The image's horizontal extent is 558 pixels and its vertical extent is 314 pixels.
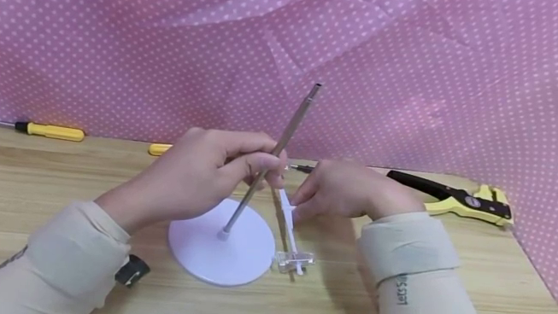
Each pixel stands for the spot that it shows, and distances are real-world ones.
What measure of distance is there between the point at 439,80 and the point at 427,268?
0.909 feet

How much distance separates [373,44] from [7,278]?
0.440 metres

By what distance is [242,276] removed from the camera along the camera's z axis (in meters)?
0.456

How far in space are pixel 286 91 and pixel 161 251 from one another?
0.257 metres

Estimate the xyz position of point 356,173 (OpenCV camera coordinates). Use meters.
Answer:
(0.077, 0.019, 0.456)

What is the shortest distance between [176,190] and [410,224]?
0.227m

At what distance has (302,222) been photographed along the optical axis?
54.8 cm

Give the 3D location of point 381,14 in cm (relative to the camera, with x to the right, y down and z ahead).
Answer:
(10.2, -16.4, 46.2)

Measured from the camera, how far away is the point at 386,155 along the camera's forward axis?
2.207ft

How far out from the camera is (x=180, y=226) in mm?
471

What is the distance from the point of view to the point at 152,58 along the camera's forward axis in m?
0.455

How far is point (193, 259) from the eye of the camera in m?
0.449

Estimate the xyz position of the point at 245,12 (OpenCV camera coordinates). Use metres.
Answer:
(-0.034, -0.158, 0.409)

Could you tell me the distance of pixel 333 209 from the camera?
18.50 inches

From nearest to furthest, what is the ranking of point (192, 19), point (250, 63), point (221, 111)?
point (192, 19), point (250, 63), point (221, 111)

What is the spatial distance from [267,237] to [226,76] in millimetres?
219

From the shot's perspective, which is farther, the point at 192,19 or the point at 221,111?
the point at 221,111

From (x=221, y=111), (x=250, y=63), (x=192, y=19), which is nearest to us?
(x=192, y=19)

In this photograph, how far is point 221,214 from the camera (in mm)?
501

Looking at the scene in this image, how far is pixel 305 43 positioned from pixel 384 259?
0.847ft

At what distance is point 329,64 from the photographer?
0.497m
